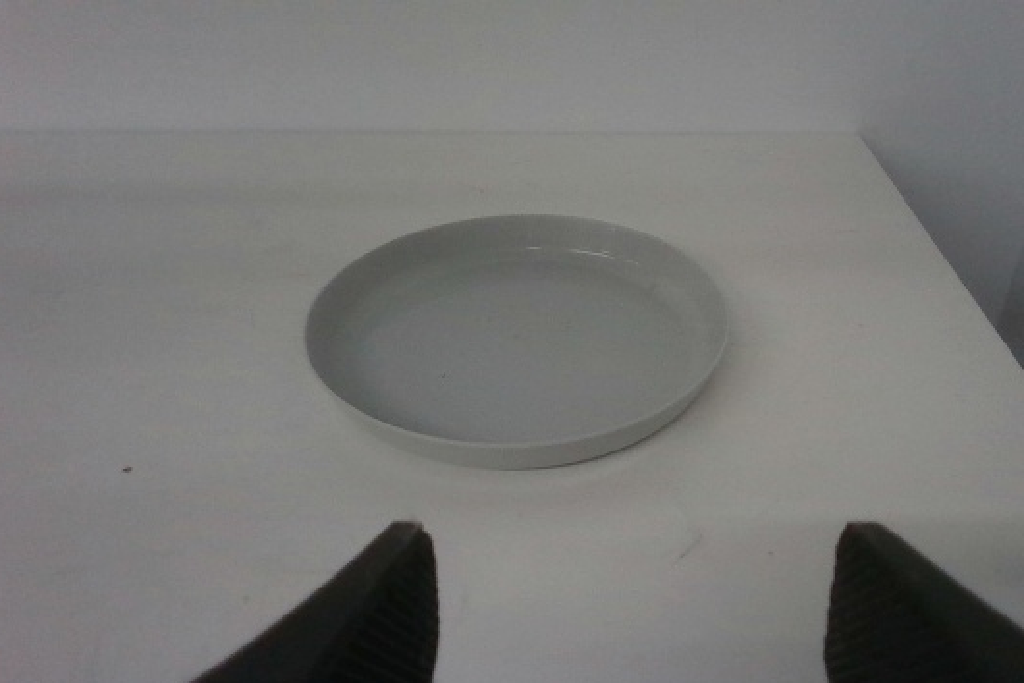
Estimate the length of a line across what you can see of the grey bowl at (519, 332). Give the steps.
Real size ≈ 18.3 cm
Edges: (305, 341), (727, 341)
Apparent size = 727 - 305 = 422 px
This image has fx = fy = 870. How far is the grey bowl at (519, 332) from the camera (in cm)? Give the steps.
Depth = focal length × real size / apparent size = 870 × 18.3 / 422 = 37.7 cm
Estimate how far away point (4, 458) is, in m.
0.339
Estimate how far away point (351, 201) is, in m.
0.529
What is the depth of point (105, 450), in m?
0.346
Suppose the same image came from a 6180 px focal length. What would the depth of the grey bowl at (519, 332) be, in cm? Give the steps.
Depth = focal length × real size / apparent size = 6180 × 18.3 / 422 = 268.0 cm
